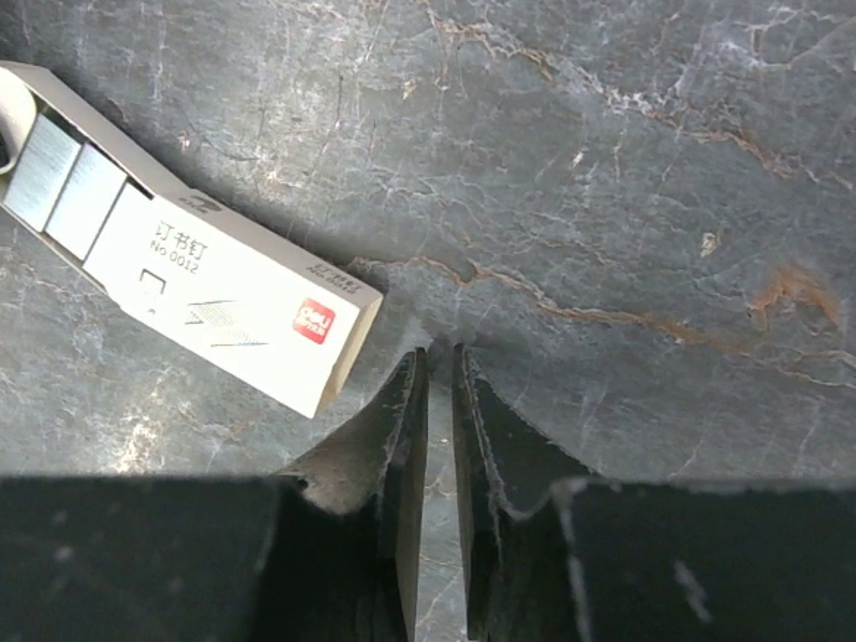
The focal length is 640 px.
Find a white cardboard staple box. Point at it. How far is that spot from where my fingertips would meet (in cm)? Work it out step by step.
Where the fingertips would meet: pixel (438, 363), depth ≈ 15.0 cm
White cardboard staple box: pixel (213, 282), depth ≈ 14.1 cm
Ahead = object depth - fingertip depth = 14.1 - 15.0 = -0.9 cm
Right of the fingertips ≈ -5.0 cm
Down from the fingertips ≈ -1.9 cm
Straight-line distance = √(ahead² + right² + down²) = √((-0.9)² + (-5.0)² + (-1.9)²) = 5.4 cm
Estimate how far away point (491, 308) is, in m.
0.148
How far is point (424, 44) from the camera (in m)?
0.135
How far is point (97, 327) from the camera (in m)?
0.173
